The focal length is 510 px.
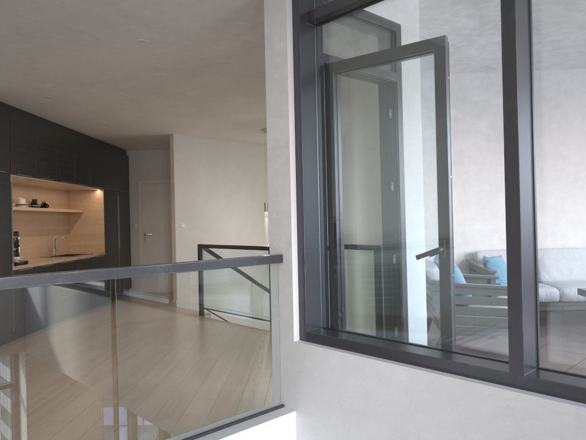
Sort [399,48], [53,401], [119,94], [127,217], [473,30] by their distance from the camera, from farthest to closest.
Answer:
1. [127,217]
2. [119,94]
3. [399,48]
4. [473,30]
5. [53,401]

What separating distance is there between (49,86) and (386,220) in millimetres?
4042

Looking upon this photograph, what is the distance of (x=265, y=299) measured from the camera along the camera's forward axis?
2.92 meters

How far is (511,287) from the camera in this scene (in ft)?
6.73

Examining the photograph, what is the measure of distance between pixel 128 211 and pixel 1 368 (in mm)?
7781

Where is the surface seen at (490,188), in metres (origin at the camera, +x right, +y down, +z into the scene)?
(0.87, -0.14, 2.24)

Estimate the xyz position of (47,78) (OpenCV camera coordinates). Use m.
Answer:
(-2.33, -1.34, 4.81)

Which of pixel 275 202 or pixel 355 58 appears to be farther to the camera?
pixel 275 202

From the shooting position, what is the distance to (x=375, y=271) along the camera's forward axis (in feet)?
8.89

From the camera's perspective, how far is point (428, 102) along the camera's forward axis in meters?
2.46

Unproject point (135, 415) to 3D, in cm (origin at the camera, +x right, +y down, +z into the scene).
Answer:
(-73, 91, 237)

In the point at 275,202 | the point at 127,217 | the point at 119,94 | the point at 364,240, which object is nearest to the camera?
the point at 364,240

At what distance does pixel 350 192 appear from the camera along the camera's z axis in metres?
2.83

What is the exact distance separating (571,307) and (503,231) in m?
0.40

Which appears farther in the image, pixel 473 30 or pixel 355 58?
pixel 355 58

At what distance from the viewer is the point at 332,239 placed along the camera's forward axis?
9.61 ft

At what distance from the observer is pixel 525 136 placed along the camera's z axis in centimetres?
207

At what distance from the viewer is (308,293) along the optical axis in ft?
9.63

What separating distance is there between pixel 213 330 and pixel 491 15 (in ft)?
6.60

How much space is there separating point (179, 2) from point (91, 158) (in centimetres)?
528

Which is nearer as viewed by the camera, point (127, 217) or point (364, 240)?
point (364, 240)

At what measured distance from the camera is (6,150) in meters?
5.66

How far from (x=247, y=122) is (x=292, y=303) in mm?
4689
